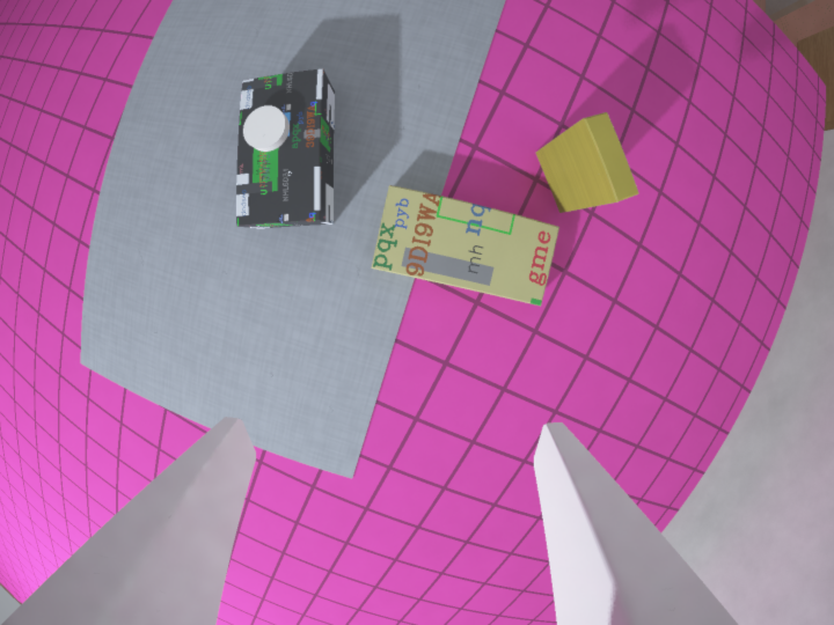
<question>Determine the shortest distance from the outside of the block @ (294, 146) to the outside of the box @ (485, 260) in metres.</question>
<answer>0.030</answer>
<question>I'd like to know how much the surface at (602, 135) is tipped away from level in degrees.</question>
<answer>0</answer>
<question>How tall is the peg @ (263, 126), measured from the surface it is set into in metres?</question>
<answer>0.008</answer>
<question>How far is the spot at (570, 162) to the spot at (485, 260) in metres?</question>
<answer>0.074</answer>
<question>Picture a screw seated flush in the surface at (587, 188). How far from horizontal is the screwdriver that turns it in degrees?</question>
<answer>0</answer>
